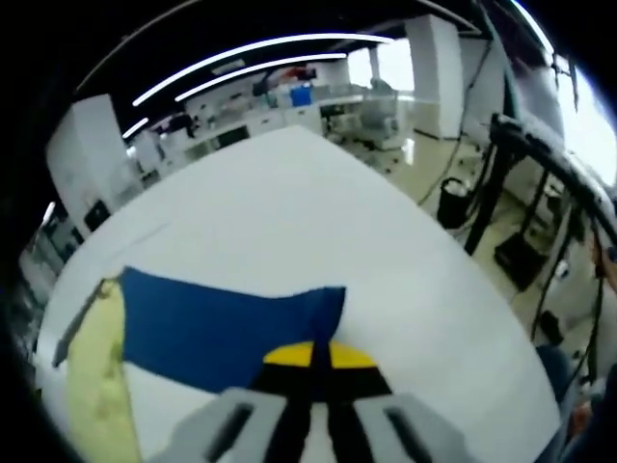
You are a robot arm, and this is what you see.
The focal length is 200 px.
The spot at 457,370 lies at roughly 10.7cm from the camera.
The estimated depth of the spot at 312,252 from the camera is 21.5cm.
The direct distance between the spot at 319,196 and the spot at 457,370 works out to 26.7cm.
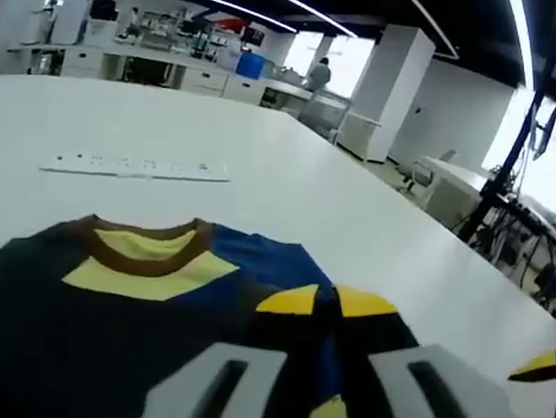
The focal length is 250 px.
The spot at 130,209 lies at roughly 24.1cm from the camera.
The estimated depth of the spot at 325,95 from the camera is 250.3cm.
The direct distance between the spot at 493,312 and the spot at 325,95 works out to 266.0cm.
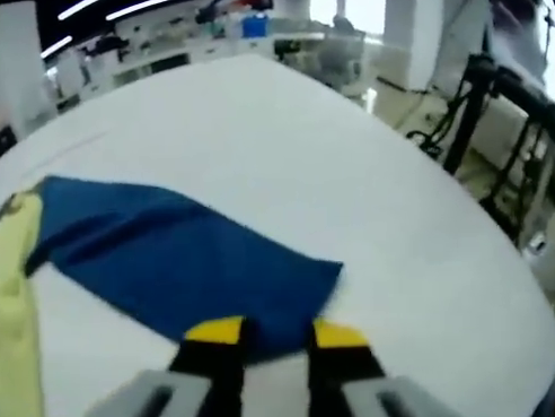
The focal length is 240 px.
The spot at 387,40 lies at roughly 229.2cm from the camera.
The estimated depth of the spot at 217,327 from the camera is 9.2cm.
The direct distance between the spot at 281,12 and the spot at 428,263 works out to 526.2cm.
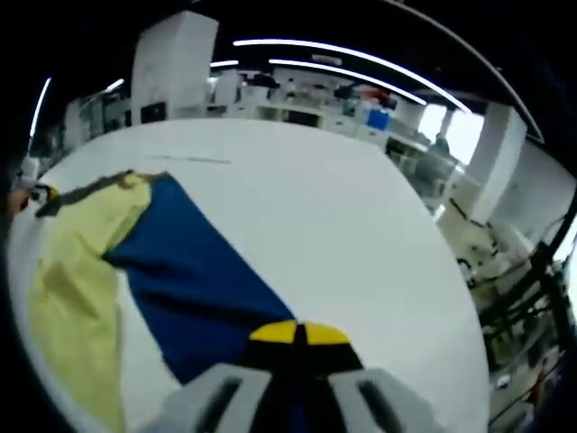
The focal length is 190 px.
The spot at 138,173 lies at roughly 27.5cm from the camera.
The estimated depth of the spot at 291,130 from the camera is 56.6cm.
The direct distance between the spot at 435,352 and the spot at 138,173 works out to 53.9cm.
